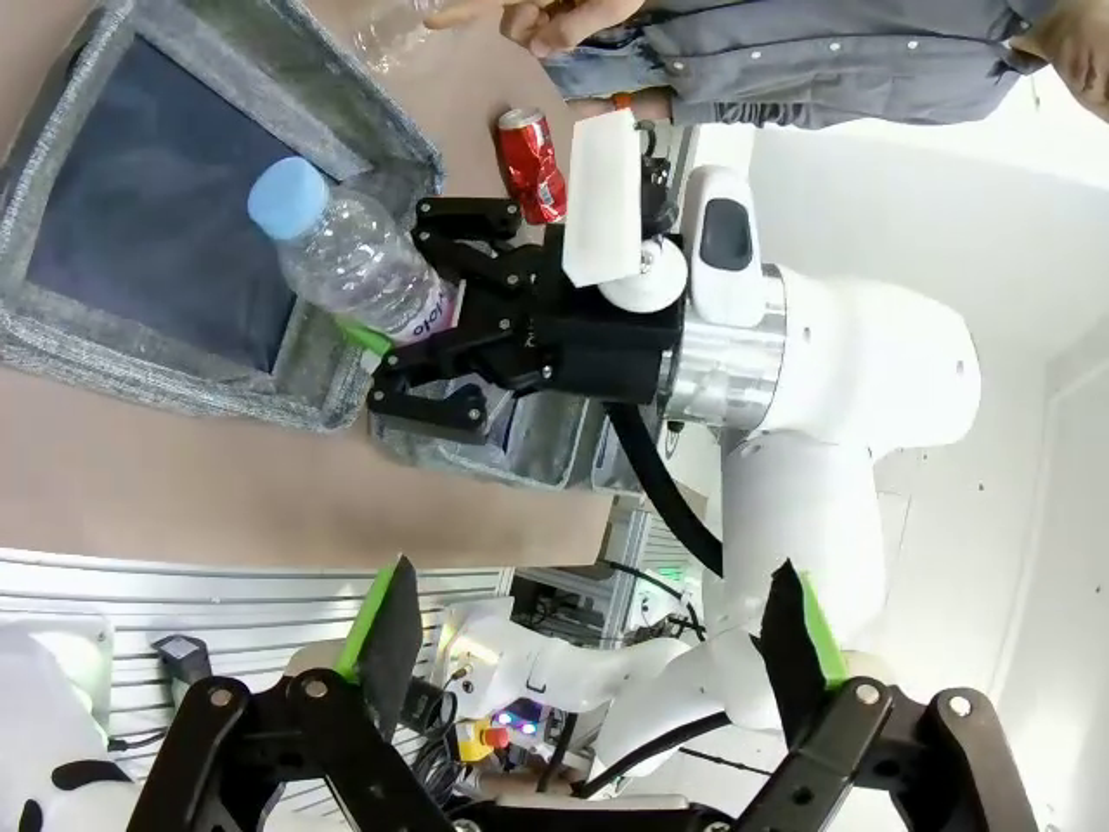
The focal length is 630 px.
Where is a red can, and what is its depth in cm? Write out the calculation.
Pixel: (538, 182)
Opposite edges: (505, 172), (554, 160)
Apparent size = sqrt((554 - 505)^2 + (172 - 160)^2) = 50 px
Real size: about 5.4 cm
Distance = focal length * real size / apparent size = 630 * 5.4 / 50 = 68.0 cm
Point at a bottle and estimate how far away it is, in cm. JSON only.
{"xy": [352, 264], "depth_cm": 25.0}
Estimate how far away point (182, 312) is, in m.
0.349
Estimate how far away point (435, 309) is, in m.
0.308
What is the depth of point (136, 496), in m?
0.345
